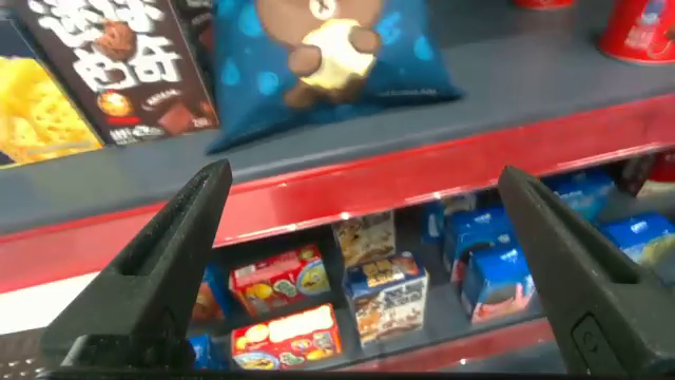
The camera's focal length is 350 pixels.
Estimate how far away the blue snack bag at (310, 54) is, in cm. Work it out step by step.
Real span ≈ 15.4 cm
Edges: (214, 76), (429, 28)
Span in pixels = √((429 - 214)² + (76 - 28)²) = 220 px
Distance from the camera = focal length × real span / span in pixels = 350 × 15.4 / 220 = 24.5 cm
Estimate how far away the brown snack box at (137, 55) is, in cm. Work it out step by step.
Real span ≈ 9.1 cm
Edges: (65, 84), (184, 38)
Span in pixels = √((184 - 65)² + (84 - 38)²) = 128 px
Distance from the camera = focal length × real span / span in pixels = 350 × 9.1 / 128 = 24.9 cm
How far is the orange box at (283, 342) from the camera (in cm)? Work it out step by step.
Real span ≈ 14.8 cm
Edges: (232, 357), (338, 327)
Span in pixels = √((338 - 232)² + (357 - 327)²) = 110 px
Distance from the camera = focal length × real span / span in pixels = 350 × 14.8 / 110 = 47.1 cm
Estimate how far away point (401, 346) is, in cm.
53.3
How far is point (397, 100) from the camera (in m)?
0.265
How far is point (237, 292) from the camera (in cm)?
54.6
